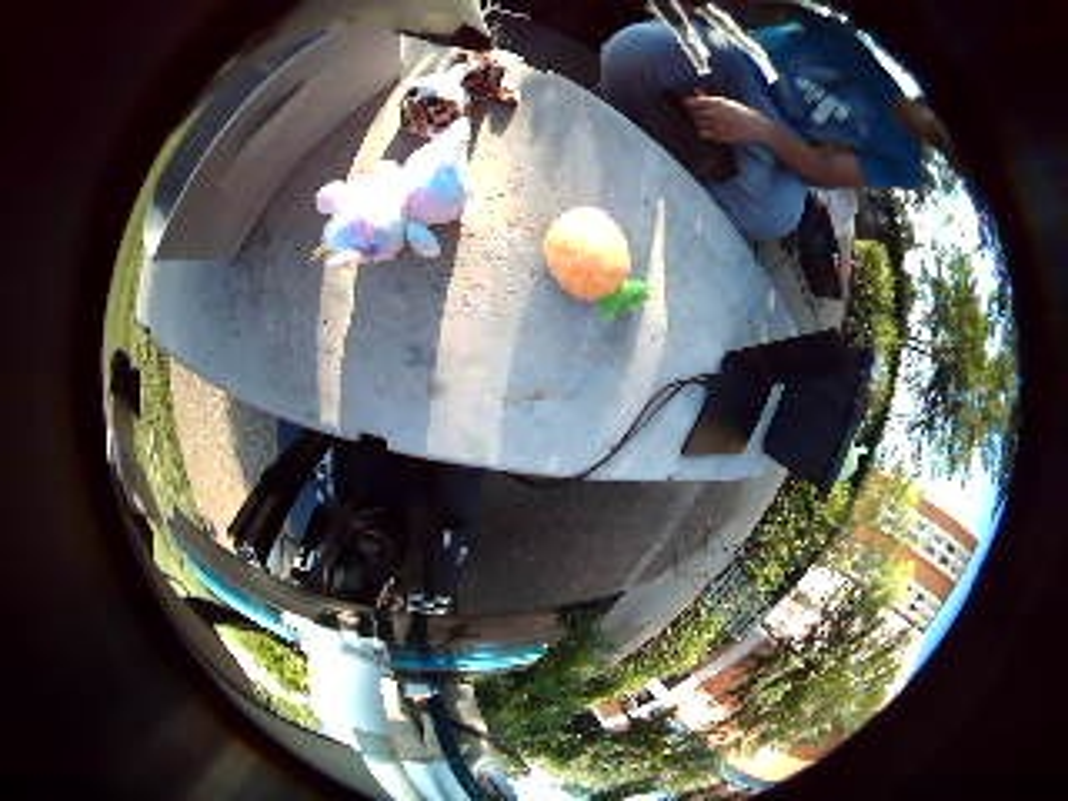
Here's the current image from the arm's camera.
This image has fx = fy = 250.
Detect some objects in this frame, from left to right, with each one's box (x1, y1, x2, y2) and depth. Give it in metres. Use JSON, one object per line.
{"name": "pastel plush toy", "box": [314, 117, 471, 267], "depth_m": 0.156}
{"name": "orange pineapple plush toy", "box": [544, 207, 647, 317], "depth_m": 0.232}

